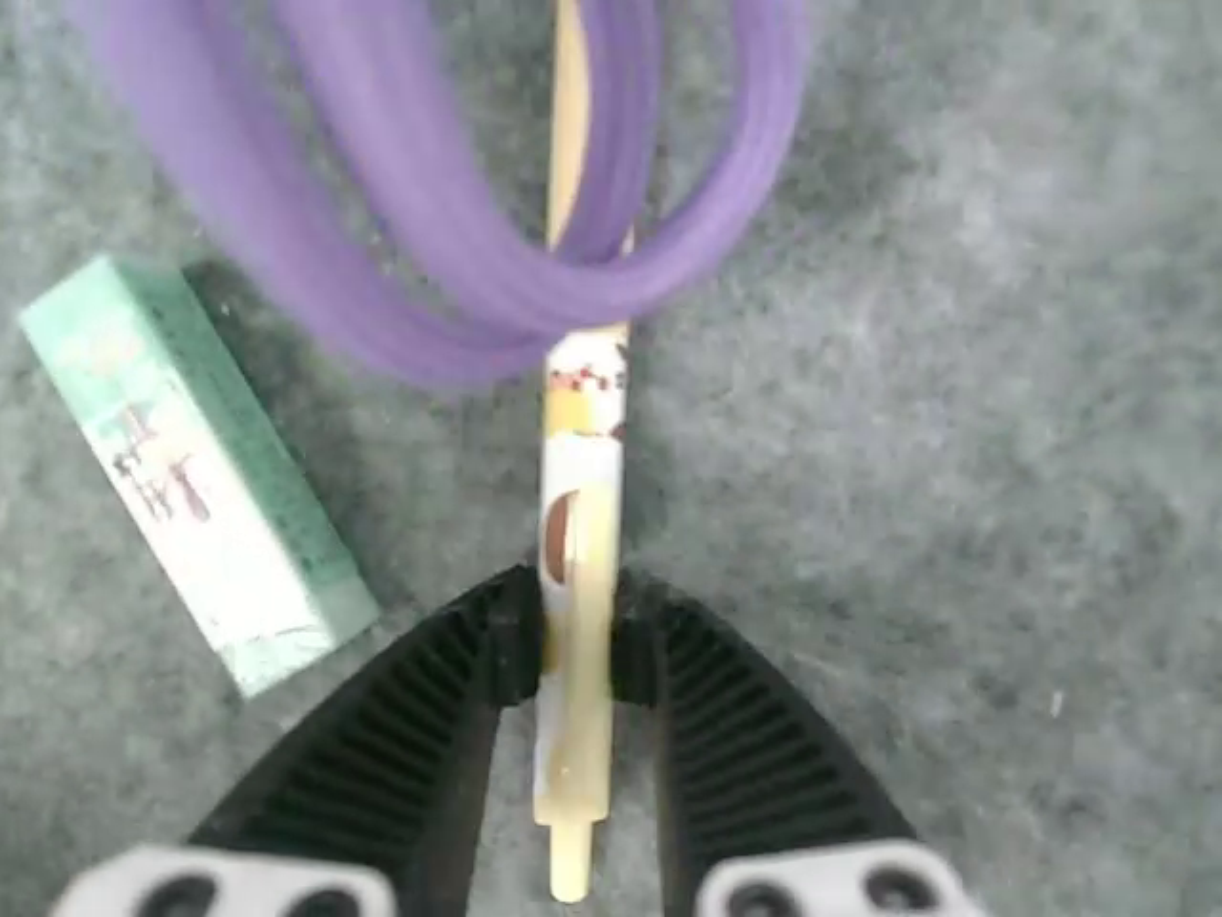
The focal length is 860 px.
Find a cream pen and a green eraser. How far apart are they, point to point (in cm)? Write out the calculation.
Cream pen: at (577, 518), depth ~ 11.7 cm
Green eraser: at (193, 469), depth ~ 11.4 cm
Gap across the image ~ 5.1 cm
Depth gap = 11.7 - 11.4 = 0.3 cm
Straight-line distance = sqrt(gap across the image**2 + depth gap**2) = sqrt(5.1**2 + 0.3**2) = 5.1 cm
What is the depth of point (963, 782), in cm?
12.0
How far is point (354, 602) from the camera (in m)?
0.122
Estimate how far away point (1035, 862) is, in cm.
11.9
